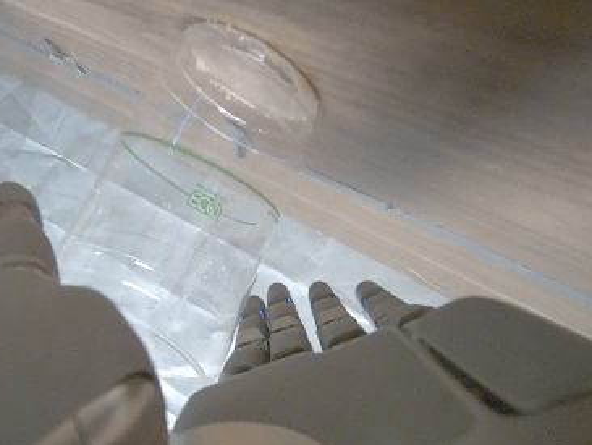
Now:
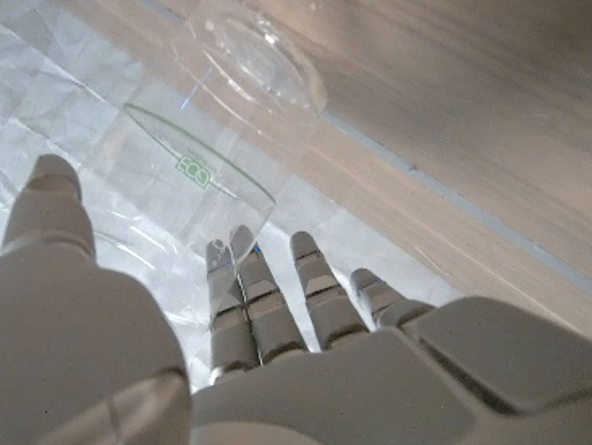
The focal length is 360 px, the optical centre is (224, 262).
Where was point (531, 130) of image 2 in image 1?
[490, 177]
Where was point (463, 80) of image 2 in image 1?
[417, 140]
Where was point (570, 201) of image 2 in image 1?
[541, 230]
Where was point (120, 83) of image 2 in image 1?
[99, 150]
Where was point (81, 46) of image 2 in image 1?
[59, 122]
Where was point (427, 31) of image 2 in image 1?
[376, 105]
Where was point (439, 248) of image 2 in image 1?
[429, 268]
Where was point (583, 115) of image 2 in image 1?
[533, 166]
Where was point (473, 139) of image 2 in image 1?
[438, 184]
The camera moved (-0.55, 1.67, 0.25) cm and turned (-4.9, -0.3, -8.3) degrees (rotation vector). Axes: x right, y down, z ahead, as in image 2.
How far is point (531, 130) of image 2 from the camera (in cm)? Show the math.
In image 1: (490, 177)
Lens distortion: small, but non-square pixels can throw off triangulation
Depth by eye ≈ 12.3 cm
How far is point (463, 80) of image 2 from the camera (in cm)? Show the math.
In image 1: (417, 140)
Lens distortion: small, but non-square pixels can throw off triangulation
Depth by eye ≈ 12.4 cm
